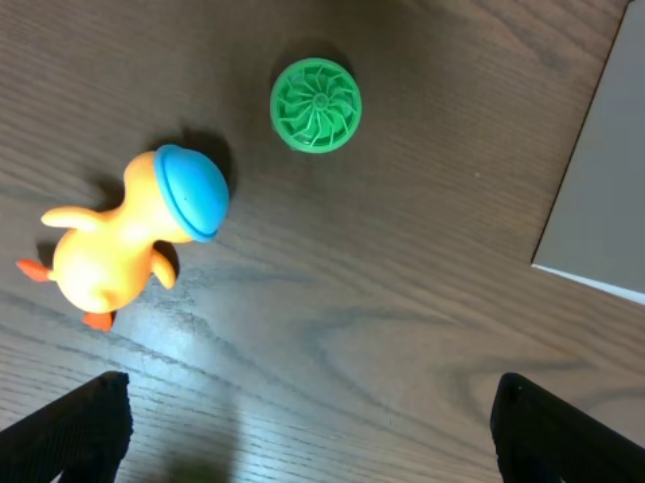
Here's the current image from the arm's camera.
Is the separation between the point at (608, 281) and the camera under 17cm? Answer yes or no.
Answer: No
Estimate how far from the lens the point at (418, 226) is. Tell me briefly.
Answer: Looks like 28.8cm.
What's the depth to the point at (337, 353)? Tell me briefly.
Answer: Around 28.9cm.
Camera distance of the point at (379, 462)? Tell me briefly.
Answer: Estimated at 30.5cm.
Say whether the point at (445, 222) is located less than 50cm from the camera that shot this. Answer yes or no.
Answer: Yes
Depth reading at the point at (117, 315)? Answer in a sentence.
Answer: The depth is 26.0cm.
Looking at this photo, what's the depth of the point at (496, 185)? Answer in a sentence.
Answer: It's 29.5cm away.
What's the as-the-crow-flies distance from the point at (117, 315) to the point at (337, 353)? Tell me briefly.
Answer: Around 14.1cm, point to point.
